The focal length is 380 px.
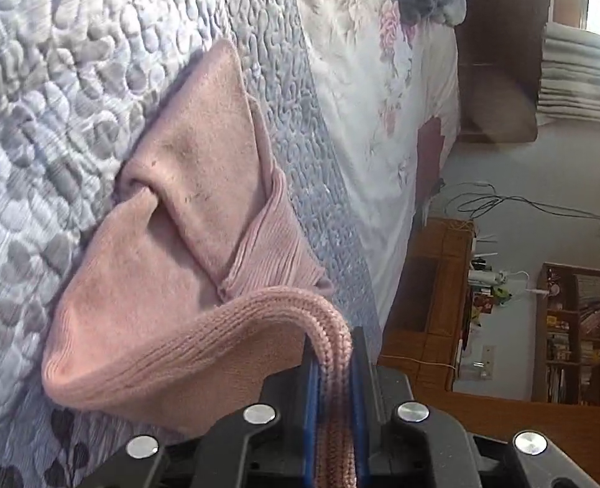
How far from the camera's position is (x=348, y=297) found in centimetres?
76.7

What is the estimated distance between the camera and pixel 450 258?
2342 millimetres

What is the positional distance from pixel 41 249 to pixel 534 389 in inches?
109.84

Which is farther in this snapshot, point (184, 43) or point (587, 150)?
point (587, 150)

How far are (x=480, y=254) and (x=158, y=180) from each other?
8.937ft

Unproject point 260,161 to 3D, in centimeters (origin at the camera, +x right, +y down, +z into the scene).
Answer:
(-4.6, -9.3, 42.5)

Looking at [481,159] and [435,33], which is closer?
[435,33]

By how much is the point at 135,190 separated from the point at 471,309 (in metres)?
2.77

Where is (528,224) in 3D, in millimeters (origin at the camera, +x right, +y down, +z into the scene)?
(1582, -135, 2318)

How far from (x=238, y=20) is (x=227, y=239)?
230 millimetres

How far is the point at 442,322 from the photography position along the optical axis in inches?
81.77

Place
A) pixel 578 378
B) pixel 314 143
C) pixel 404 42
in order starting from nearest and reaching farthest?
1. pixel 314 143
2. pixel 404 42
3. pixel 578 378

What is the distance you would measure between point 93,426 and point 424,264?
2360 mm

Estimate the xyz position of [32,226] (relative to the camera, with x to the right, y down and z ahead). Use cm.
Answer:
(-15.2, -0.9, 17.7)

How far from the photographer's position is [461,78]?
5.311 ft

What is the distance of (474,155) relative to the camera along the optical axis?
2090 millimetres

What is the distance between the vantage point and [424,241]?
2477 mm

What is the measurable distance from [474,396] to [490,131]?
4.640ft

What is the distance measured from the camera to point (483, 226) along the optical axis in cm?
246.5

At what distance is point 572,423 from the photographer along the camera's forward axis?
1426mm

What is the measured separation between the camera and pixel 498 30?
1382 mm

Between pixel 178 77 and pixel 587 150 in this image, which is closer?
pixel 178 77

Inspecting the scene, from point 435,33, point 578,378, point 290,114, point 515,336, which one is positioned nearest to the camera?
point 290,114
